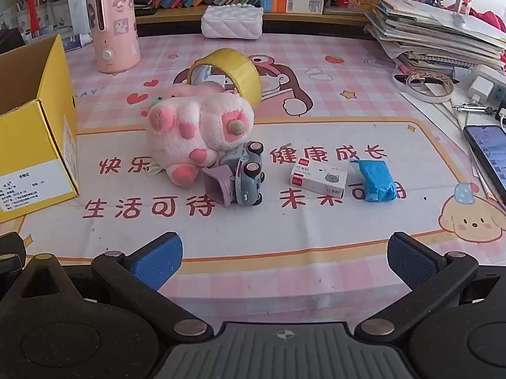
<question>I'm curious how wide the pink plush toy is.</question>
<answer>About 10 cm.</answer>
<question>What is the distance between the camera and the pink plush toy?</question>
<answer>Somewhere near 27 cm.</answer>
